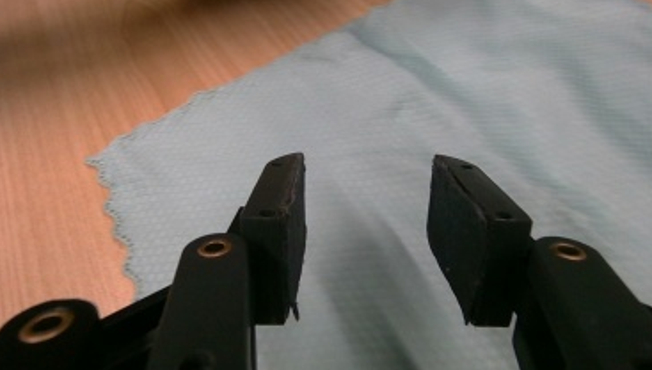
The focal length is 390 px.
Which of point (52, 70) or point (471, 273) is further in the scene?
point (52, 70)

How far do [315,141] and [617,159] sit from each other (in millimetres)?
111

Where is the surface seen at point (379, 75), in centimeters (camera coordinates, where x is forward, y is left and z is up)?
(16.9, -2.4, 4.8)

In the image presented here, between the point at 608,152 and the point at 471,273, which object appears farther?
the point at 608,152

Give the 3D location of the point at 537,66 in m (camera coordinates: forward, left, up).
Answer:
(0.162, -0.091, 0.051)

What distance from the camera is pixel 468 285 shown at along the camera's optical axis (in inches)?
2.92

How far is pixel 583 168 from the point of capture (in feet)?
0.439

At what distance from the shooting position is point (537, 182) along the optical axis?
5.22 inches

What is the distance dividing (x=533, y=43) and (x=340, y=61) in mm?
88

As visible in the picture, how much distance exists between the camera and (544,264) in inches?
2.44

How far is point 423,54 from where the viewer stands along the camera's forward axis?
17.3 cm

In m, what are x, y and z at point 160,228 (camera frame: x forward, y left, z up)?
(0.140, 0.059, -0.015)

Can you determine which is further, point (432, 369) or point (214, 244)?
point (432, 369)

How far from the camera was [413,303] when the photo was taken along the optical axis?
116mm

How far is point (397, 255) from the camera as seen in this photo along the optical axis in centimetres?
12.5

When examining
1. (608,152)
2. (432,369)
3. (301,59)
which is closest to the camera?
(432,369)

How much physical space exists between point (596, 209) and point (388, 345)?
3.24 inches

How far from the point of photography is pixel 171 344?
0.050 meters

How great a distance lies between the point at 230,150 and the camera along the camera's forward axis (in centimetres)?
15.6

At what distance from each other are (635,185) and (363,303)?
10.1 cm

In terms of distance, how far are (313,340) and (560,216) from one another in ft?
0.292

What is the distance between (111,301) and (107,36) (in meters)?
0.148

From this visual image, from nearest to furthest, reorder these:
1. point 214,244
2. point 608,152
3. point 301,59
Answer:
point 214,244
point 608,152
point 301,59
